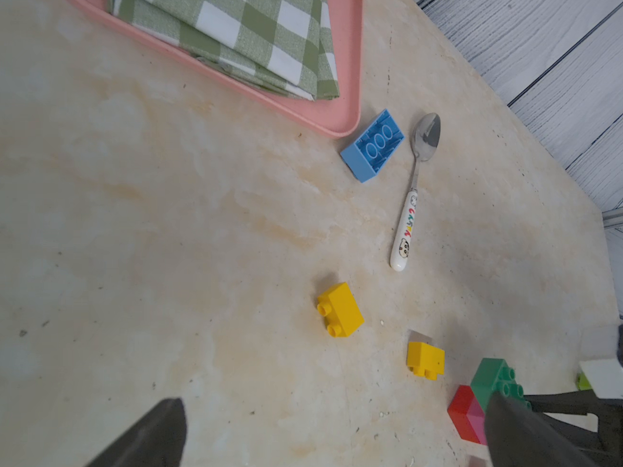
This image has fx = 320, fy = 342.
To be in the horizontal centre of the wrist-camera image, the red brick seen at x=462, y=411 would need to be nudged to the left.
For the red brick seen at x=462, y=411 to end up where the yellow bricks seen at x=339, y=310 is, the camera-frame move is 4.3 inches to the left, 3.8 inches up and 2.2 inches back.
